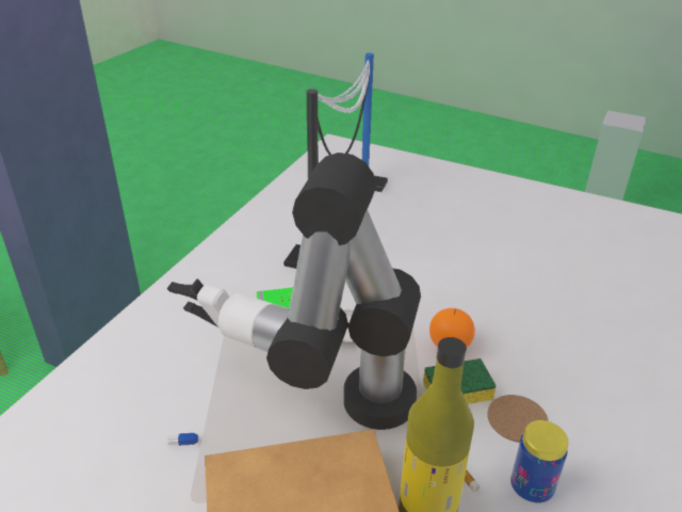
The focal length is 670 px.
Prompt: Work out whether the jar at (x=539, y=461) or the coaster at (x=514, y=415) is the more distant one.
Response: coaster

Prompt: Is the plug at (x=183, y=438) located more distant from the camera compared to the bottle at (x=438, y=437)? Return a boolean.
Response: true

Prompt: Checking: how far is the surface at (x=96, y=139) from my camera right now? Report lengths in millimeters. No need to be exact. Number only.
Response: 1996

Prompt: In three-dimensional space, how far apart are the surface at (x=10, y=180) and the surface at (x=96, y=139)? Report lengths in millimeters. No need to be exact. Number only.
Response: 316

Prompt: Depth estimate for the surface at (x=352, y=368), please. Report lengths in millimeters. No need to be exact. Number only.
Response: 1097

